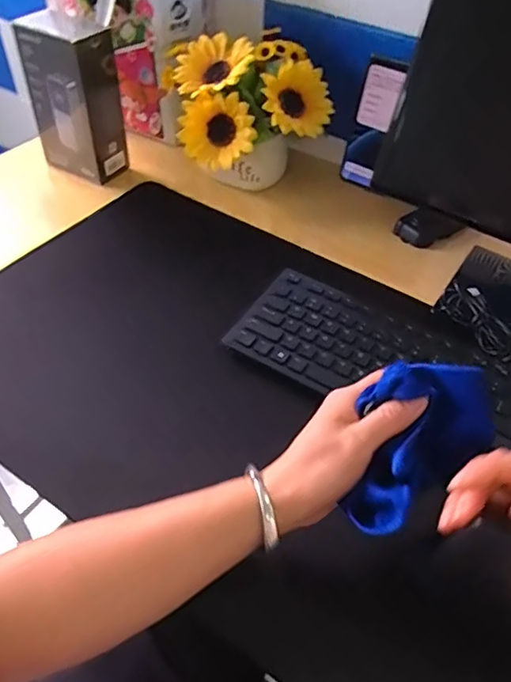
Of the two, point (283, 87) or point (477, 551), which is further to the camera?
point (283, 87)

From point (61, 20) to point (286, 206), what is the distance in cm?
37.9

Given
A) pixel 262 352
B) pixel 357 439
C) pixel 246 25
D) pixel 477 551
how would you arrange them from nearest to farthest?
pixel 357 439 < pixel 477 551 < pixel 262 352 < pixel 246 25

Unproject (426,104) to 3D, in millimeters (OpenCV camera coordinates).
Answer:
(171, -237, 547)

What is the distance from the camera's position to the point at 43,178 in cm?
78.4

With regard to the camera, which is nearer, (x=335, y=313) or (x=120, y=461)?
(x=335, y=313)

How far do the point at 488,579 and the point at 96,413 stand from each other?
485 millimetres

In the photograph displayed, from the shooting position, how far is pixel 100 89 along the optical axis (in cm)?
71.0

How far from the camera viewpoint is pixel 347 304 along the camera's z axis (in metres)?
0.57

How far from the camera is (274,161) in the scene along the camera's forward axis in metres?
0.75

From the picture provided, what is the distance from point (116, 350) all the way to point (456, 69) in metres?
0.48

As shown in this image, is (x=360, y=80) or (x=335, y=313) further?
(x=360, y=80)

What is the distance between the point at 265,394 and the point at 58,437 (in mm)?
278

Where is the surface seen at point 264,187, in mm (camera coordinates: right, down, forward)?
(12, -207, 740)

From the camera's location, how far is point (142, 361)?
704 millimetres

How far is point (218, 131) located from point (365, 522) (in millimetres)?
505

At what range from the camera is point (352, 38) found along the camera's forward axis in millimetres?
667

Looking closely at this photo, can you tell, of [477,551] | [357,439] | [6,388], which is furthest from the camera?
[6,388]

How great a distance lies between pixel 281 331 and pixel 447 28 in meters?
0.32

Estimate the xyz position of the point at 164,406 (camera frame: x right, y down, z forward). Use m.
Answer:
(-0.122, 0.088, 0.735)

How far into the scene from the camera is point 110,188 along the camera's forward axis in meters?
0.74

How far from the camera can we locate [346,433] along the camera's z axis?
35.6cm

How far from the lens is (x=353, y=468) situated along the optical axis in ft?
1.17
